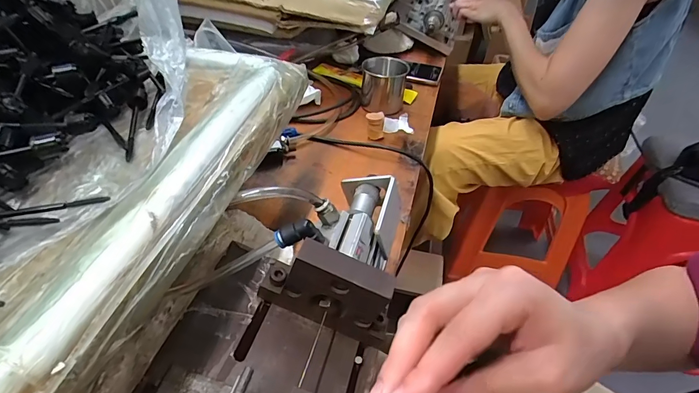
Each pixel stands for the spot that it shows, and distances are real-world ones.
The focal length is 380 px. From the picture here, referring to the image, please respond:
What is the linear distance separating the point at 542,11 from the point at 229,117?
883 mm

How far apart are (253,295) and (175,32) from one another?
22.4 centimetres

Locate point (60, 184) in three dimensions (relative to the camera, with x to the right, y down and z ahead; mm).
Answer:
(-195, -8, 256)

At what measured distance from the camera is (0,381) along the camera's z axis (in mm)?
146

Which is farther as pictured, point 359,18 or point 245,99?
point 359,18

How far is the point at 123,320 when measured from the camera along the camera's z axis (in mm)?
190

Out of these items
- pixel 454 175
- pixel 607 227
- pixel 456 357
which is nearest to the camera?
pixel 456 357

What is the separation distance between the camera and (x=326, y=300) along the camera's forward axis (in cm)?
27.6

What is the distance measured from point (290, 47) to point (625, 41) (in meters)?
0.58

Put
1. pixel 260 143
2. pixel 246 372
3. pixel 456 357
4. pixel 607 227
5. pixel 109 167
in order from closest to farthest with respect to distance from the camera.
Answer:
pixel 456 357
pixel 246 372
pixel 109 167
pixel 260 143
pixel 607 227

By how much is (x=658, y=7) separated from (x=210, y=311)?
821 millimetres

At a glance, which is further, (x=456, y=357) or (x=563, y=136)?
(x=563, y=136)

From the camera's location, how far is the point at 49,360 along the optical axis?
6.30 inches

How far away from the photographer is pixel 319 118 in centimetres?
59.3

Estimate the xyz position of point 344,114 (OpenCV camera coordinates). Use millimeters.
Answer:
(-7, -131, 607)

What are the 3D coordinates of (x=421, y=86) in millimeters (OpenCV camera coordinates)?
(133, -203, 699)

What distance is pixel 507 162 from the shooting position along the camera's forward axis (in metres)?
0.76

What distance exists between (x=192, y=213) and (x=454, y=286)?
162 mm

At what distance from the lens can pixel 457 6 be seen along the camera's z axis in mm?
809

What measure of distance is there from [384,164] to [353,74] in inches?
10.12

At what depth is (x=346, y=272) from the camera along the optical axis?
10.05 inches

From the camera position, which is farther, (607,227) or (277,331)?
(607,227)

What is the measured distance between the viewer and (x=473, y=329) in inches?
6.93
